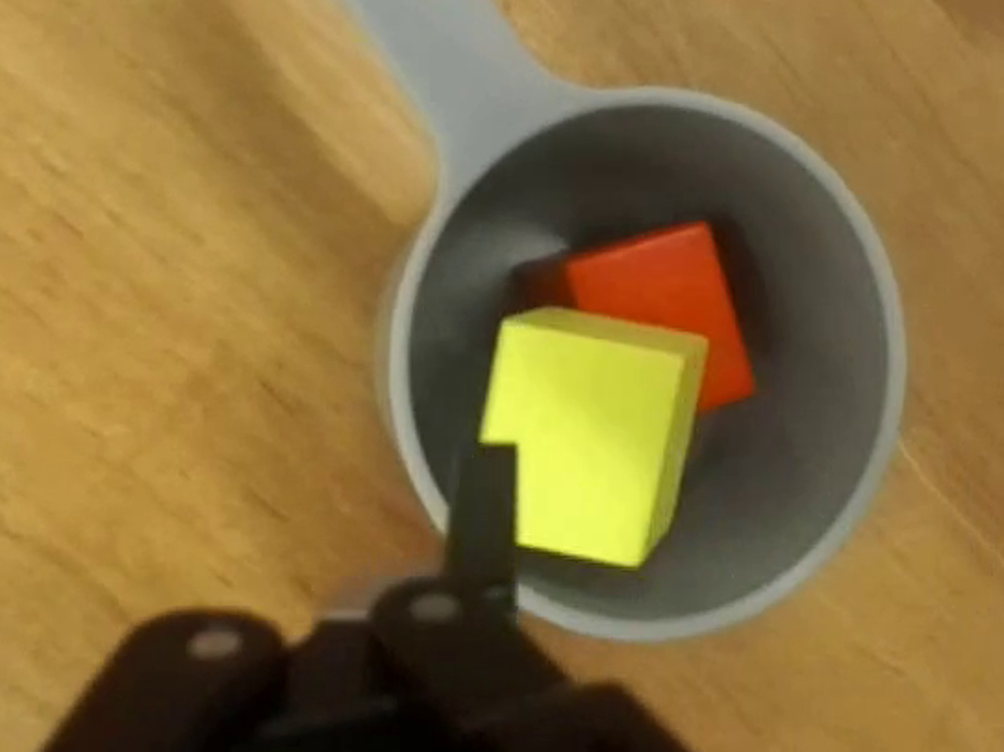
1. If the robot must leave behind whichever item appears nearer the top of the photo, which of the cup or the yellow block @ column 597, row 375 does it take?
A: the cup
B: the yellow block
B
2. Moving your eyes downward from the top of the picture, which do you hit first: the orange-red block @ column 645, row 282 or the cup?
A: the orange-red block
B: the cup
B
